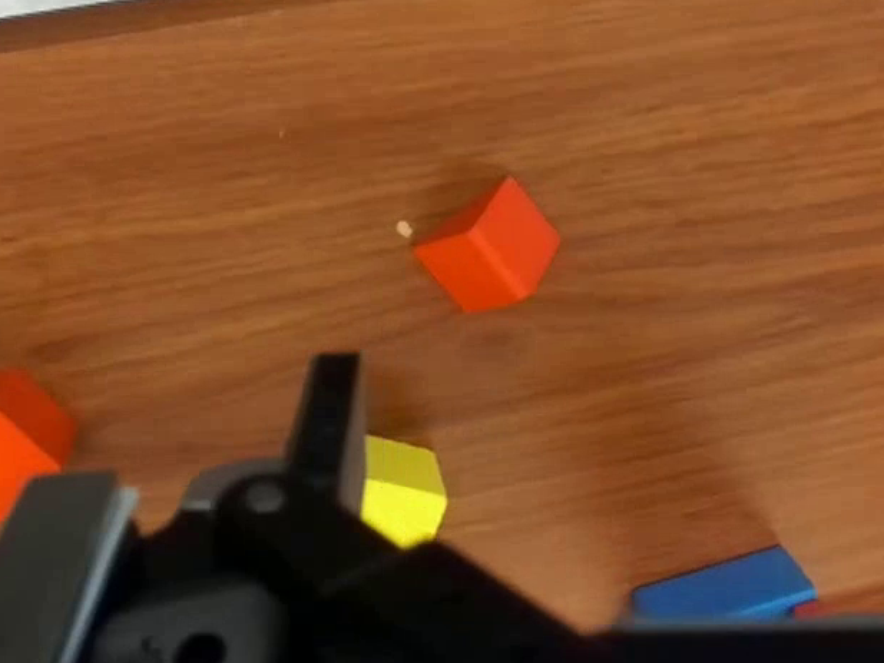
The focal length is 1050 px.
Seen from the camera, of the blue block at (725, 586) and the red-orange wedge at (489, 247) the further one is the blue block.
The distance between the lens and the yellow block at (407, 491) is 32.5 cm.
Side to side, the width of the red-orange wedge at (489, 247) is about 3.9 cm.
